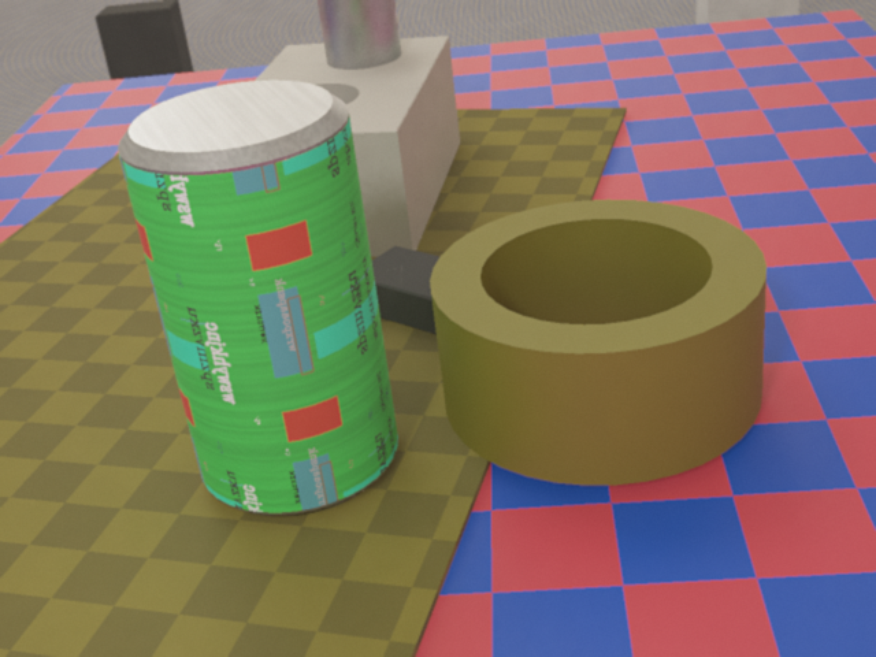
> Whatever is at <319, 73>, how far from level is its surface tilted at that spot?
0 deg
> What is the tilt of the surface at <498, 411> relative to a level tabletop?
90 deg
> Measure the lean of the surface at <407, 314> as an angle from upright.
0 deg
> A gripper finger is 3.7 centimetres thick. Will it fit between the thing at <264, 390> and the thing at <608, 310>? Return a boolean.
false
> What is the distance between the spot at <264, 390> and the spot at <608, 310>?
15.2 centimetres
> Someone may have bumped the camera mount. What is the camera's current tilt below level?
29 deg
